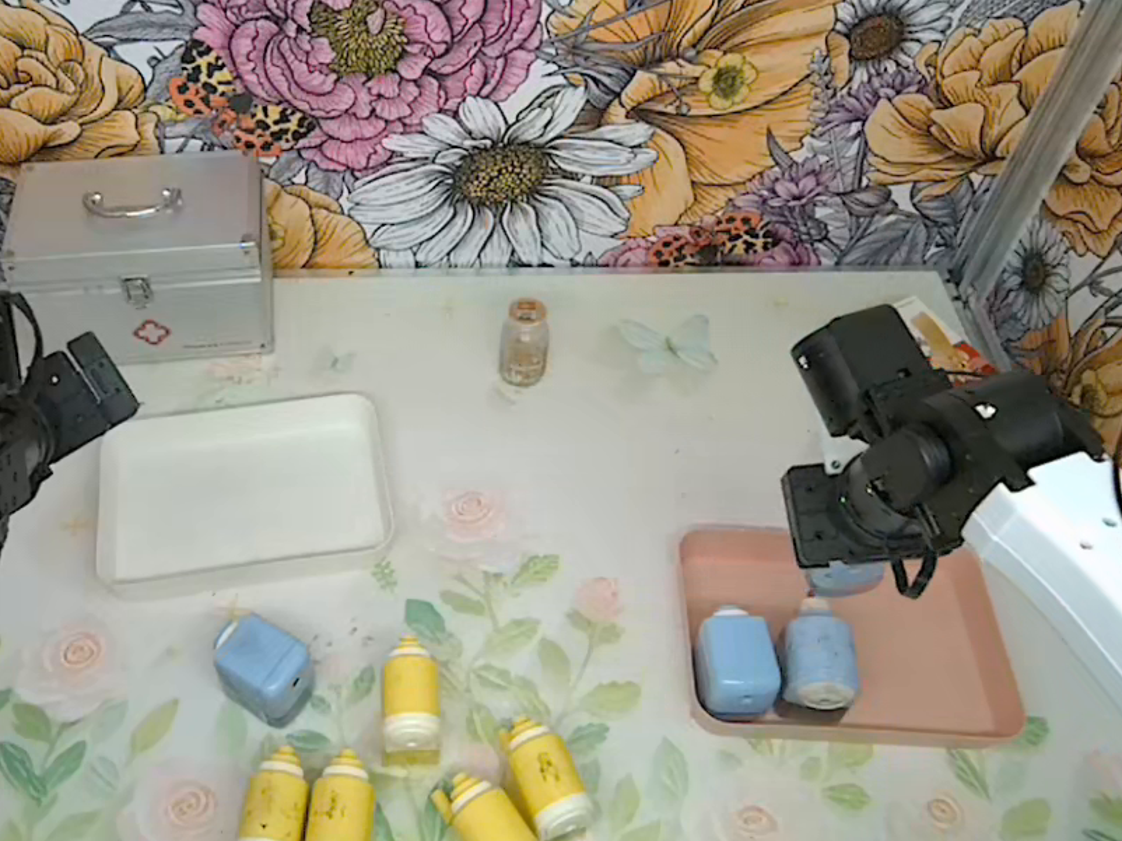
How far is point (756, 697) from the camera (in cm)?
85.8
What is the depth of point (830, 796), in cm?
86.5
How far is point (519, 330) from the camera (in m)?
1.08
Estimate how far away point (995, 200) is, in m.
1.19
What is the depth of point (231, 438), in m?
1.08
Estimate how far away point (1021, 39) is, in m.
1.05
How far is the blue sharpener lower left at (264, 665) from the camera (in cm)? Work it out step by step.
Edges: (216, 629), (311, 701)
Actual size ≈ 9.7 cm
Size in pixels = √((311 − 216)² + (701 − 629)²) = 119 px
Focal length ≈ 1060 px
Distance from the camera = focal length × actual size ÷ size in pixels = 1060 × 9.7 ÷ 119 = 86.4 cm
